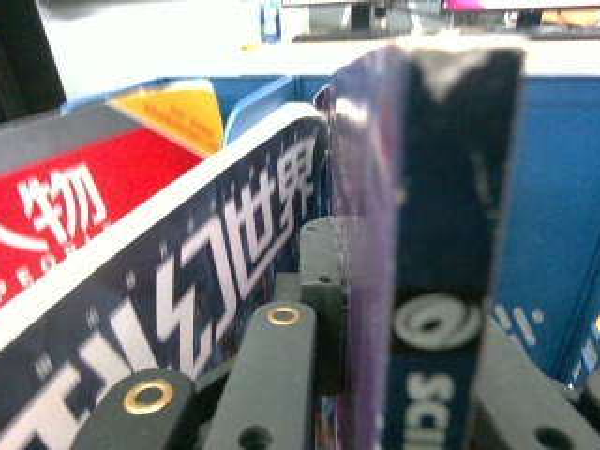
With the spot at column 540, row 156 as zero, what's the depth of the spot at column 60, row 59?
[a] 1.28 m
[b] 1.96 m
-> a
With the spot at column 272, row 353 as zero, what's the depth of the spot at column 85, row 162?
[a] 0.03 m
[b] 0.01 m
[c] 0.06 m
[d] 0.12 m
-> d
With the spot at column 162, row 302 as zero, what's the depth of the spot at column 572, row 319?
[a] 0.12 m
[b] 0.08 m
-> a
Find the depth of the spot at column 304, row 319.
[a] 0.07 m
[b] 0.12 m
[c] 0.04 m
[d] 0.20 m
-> a
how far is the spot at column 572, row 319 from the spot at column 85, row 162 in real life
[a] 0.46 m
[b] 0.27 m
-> b
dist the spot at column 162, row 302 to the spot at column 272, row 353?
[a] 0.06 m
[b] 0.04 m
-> a
